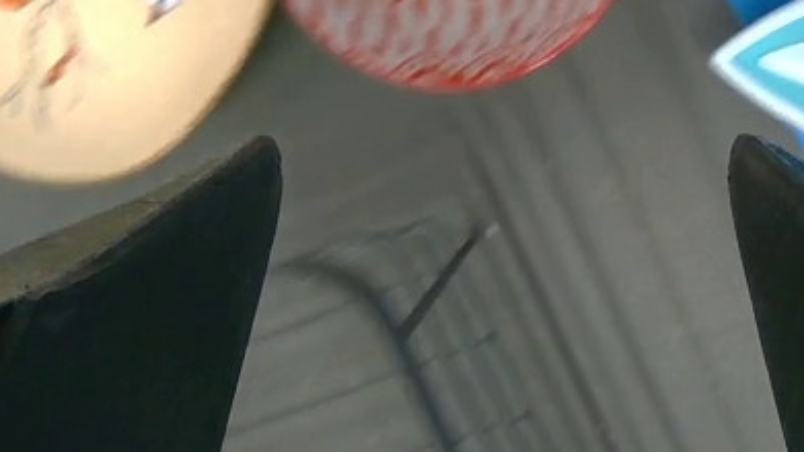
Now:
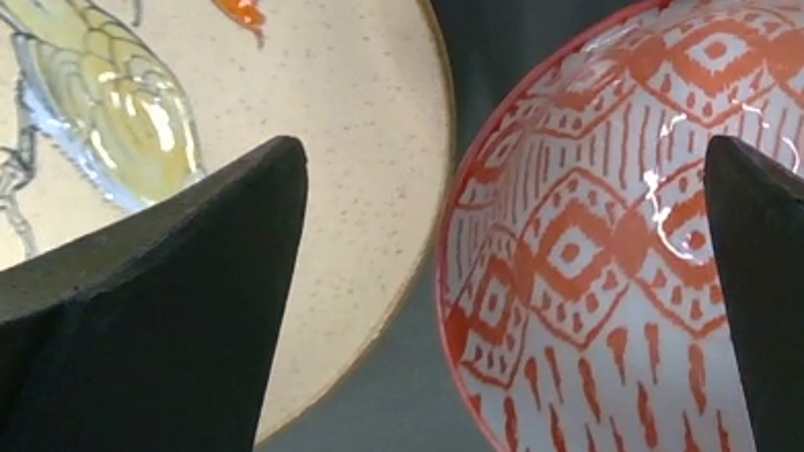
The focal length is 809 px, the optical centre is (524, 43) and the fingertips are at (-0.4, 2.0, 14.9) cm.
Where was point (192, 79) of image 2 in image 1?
out of view
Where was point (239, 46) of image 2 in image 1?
out of view
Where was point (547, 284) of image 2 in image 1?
out of view
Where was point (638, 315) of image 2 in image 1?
out of view
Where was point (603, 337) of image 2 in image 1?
[410, 1]
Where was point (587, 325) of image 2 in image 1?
out of view
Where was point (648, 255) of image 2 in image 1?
out of view
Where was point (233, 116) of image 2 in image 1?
out of view
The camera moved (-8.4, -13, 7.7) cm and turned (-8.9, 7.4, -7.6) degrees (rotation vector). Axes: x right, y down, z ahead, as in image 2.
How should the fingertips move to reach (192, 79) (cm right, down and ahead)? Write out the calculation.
In image 1: out of view, so can't triangulate
Depth: about 18.7 cm
Right of the camera = (x - centre x) * depth / focal length = (192 - 524) * 18.7 / 809 = -7.7 cm
Down from the camera = (y - centre y) * depth / focal length = (79 - 43) * 18.7 / 809 = 0.8 cm
From the fingertips = (right, down, depth) - fingertips = (-7.7, 0.8, 18.7) - (-0.4, 2.0, 14.9) = (-7.3, -1.2, 3.8) cm
Would closing now pinch that exact spot? no
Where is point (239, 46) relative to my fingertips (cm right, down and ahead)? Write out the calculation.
In image 1: out of view, so can't triangulate
Depth: about 18.3 cm
Right of the camera = (x - centre x) * depth / focal length = (239 - 524) * 18.3 / 809 = -6.4 cm
Down from the camera = (y - centre y) * depth / focal length = (46 - 43) * 18.3 / 809 = 0.1 cm
From the fingertips = (right, down, depth) - fingertips = (-6.4, 0.1, 18.3) - (-0.4, 2.0, 14.9) = (-6.0, -1.9, 3.4) cm
Would closing now pinch that exact spot? no
